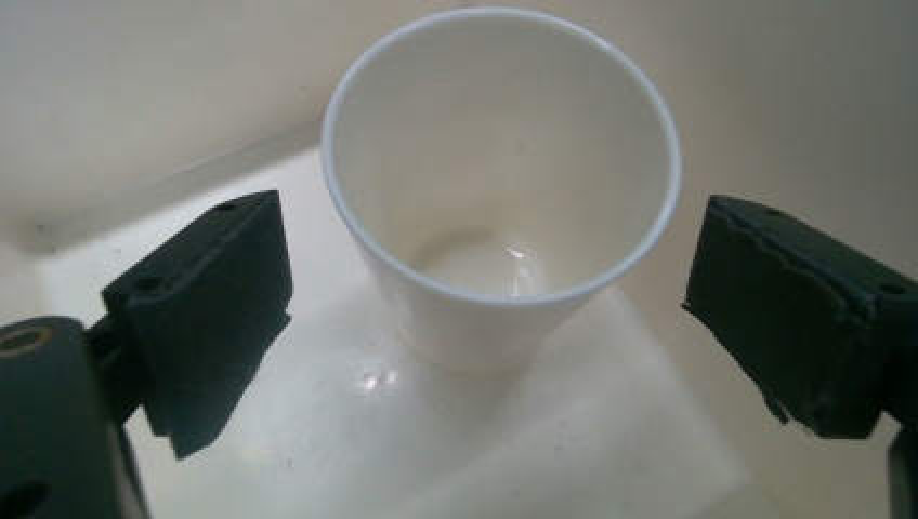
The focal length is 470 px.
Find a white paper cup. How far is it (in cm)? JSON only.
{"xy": [501, 143], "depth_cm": 14.7}
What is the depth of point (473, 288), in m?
0.189
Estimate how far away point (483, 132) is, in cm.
14.2
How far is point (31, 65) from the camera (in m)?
0.145
